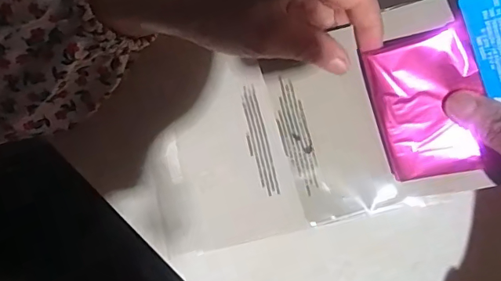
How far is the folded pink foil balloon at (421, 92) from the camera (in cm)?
25.4
